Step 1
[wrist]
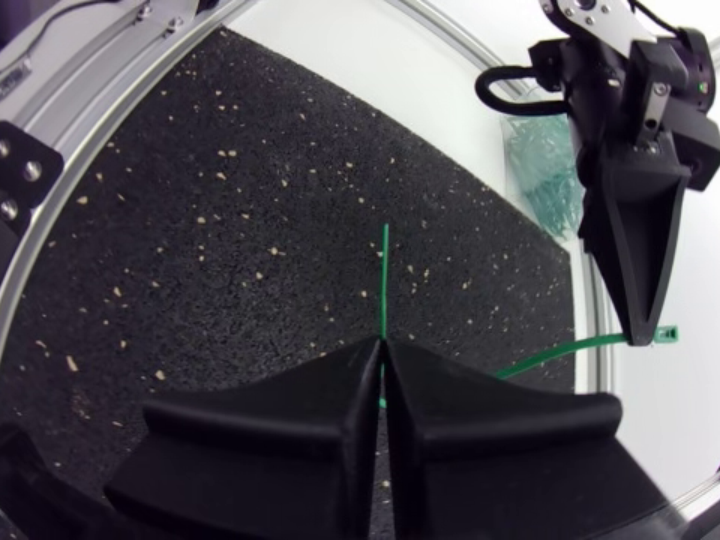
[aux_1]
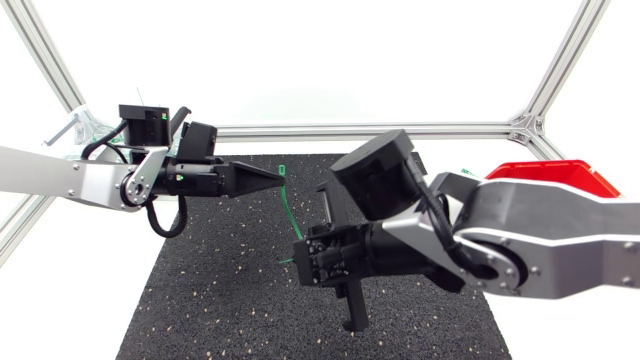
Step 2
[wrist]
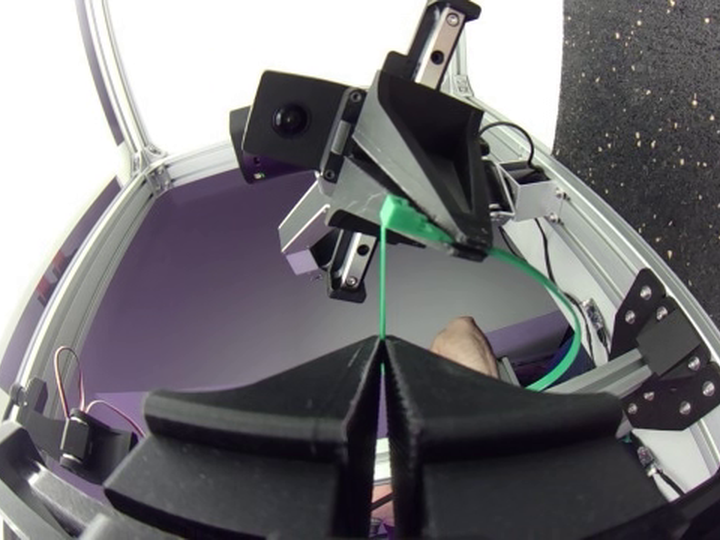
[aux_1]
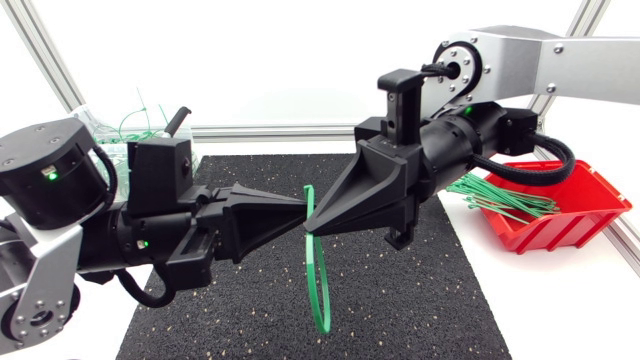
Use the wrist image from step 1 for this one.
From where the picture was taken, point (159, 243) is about 0.196 m away.
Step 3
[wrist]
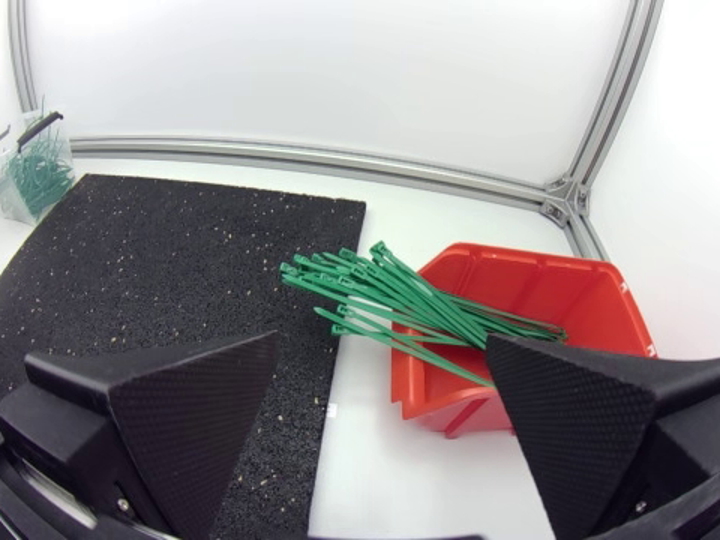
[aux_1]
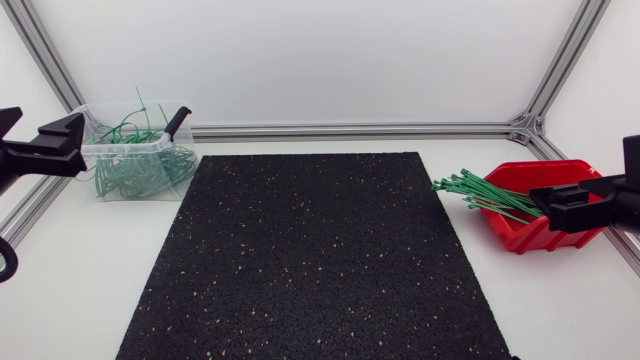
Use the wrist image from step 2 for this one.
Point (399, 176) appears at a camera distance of 0.098 m.
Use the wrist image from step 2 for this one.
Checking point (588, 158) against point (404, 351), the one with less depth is point (404, 351).
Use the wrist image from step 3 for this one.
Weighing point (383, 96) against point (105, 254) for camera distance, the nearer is point (105, 254).
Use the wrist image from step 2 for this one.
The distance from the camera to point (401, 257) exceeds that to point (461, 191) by 1.633 m.
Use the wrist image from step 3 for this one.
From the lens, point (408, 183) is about 0.569 m away.
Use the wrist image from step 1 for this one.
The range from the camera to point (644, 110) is 0.091 m.
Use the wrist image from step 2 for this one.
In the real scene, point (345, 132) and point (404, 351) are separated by 0.107 m, point to point.
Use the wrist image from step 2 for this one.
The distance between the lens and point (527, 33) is 0.365 m.
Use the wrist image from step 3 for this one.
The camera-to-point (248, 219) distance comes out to 0.462 m.
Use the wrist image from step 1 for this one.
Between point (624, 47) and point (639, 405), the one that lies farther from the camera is point (639, 405).
